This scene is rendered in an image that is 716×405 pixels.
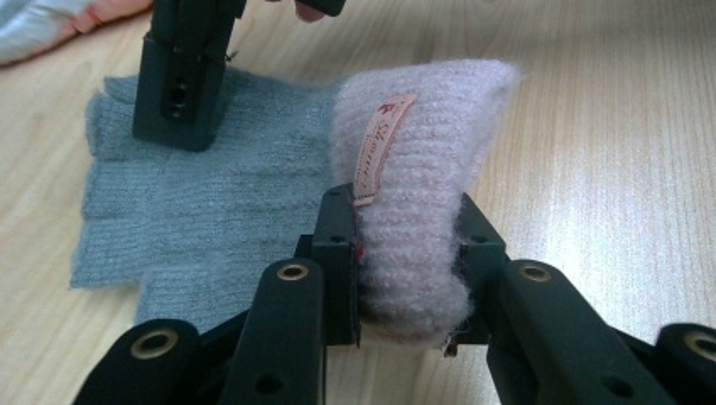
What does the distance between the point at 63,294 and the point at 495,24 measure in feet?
0.75

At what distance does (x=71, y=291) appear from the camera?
146 mm

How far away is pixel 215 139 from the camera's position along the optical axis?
0.14 meters

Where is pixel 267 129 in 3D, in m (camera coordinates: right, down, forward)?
(-0.036, -0.029, 0.146)

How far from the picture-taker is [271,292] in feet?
0.21

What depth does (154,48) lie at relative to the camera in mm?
112

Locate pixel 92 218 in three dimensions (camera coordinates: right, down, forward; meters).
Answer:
(-0.094, 0.006, 0.129)

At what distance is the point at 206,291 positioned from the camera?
0.11m

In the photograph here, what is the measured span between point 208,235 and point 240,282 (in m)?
0.02

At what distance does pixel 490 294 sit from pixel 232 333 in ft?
0.17

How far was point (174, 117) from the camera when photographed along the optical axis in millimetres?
131

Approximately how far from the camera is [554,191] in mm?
135

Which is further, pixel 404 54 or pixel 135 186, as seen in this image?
pixel 404 54

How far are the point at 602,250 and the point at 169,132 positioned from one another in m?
0.16

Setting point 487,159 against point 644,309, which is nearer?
point 644,309

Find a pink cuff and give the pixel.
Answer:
(423, 144)

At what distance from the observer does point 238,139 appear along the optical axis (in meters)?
0.14

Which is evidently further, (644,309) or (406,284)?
(644,309)
